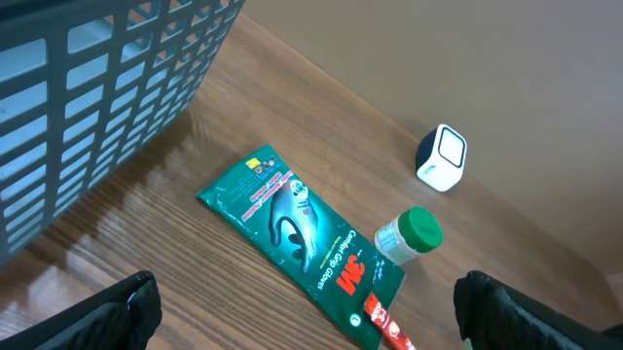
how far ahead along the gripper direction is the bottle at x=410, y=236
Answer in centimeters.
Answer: Still 29.0 cm.
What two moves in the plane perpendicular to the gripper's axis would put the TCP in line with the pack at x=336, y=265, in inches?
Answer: The in-plane displacement from the gripper axis to the pack at x=336, y=265 amounts to 1.2 in to the right and 8.7 in down.
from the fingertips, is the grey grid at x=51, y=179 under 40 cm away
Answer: yes
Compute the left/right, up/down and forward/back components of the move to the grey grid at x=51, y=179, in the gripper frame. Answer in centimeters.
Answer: The gripper should go 18.8 cm to the left, 2.9 cm down and 13.0 cm forward.
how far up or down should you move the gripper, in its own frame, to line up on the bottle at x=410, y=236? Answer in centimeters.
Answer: For the arm to point straight at the bottle at x=410, y=236, its up/down shift in gripper coordinates is 20.0 cm down.
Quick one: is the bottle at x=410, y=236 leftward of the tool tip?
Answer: no
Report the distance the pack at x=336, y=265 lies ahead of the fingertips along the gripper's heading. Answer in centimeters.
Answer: 25.4 cm more.
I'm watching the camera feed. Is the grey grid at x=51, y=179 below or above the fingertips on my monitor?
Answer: In the photo, the grey grid at x=51, y=179 is above the fingertips.
